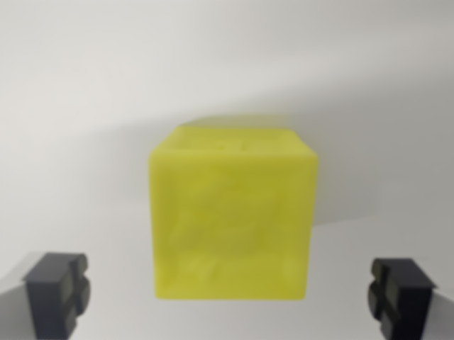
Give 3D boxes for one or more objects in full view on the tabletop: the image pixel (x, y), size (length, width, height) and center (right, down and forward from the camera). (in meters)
1. yellow cube: [232, 208], [0.052, 0.052, 0.054], [0.003, 0.013, 0.141] m

